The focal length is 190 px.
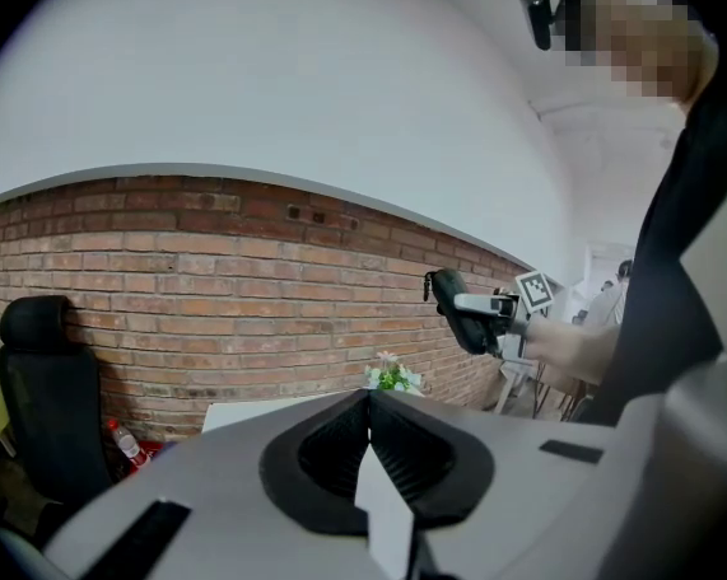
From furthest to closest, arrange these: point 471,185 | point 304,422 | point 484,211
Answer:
point 484,211 > point 471,185 > point 304,422

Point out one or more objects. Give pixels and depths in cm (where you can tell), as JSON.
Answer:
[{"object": "black office chair", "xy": [41, 394]}, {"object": "red label", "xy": [134, 457]}, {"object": "red brick wall", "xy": [208, 267], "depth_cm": 45.1}]

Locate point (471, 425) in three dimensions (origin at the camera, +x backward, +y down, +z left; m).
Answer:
(-0.062, 0.055, -0.044)

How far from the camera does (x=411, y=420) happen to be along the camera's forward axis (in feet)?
0.23

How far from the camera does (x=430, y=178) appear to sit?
56.5cm

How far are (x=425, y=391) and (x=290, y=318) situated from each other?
2.802 feet

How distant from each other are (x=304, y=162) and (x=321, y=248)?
10.25 inches

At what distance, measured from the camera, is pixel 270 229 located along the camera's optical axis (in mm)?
514

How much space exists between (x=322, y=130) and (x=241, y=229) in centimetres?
33.9

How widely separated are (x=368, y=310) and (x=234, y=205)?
21.81 inches

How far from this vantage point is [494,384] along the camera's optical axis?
1.50 m

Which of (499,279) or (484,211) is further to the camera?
(499,279)

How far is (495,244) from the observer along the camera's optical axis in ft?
2.65

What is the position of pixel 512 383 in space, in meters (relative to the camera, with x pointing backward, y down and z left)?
(-1.390, 0.839, -1.360)

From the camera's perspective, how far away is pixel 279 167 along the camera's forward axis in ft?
1.22

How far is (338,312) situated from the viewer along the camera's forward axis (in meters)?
0.66

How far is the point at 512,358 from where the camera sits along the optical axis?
0.865ft

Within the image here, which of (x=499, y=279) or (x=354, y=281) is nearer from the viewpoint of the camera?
(x=354, y=281)
